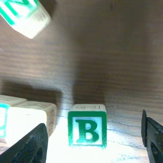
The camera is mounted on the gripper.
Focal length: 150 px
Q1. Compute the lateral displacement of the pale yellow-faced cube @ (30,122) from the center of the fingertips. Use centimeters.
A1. 4.8 cm left.

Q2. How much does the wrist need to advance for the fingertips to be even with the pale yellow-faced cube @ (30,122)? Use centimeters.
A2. 1.8 cm.

